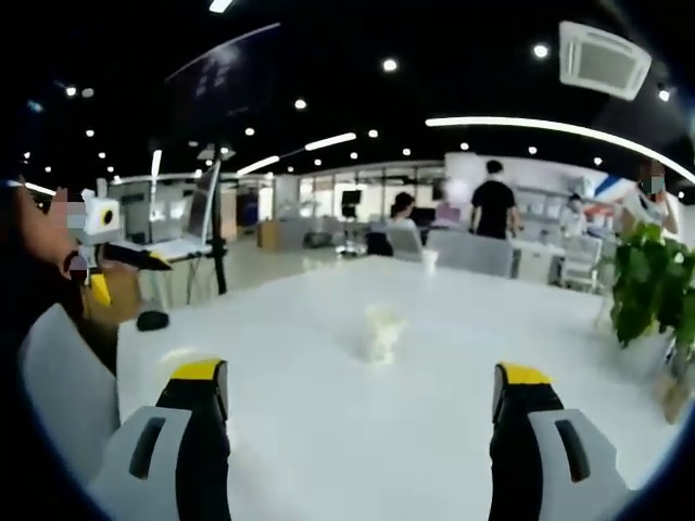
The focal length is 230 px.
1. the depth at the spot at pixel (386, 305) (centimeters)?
64.7 cm
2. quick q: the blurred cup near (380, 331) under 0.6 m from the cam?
yes
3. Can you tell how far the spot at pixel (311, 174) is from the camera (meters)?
6.380 m
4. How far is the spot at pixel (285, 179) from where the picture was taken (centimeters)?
620.2 cm
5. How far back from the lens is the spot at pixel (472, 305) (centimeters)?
64.4 cm
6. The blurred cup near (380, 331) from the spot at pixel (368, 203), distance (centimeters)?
676.2 cm
